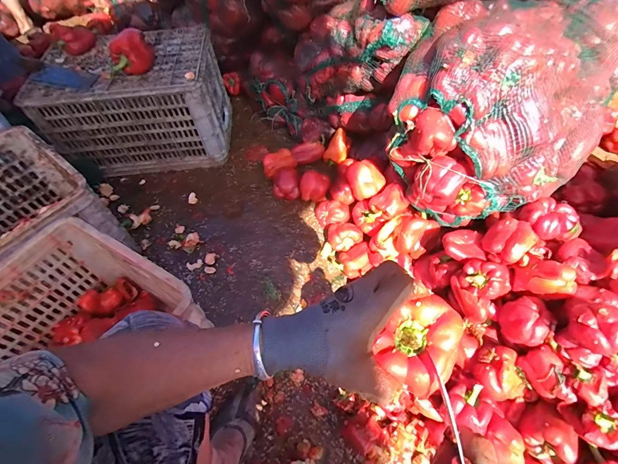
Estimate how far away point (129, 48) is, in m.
0.861
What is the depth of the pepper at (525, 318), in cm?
58.8
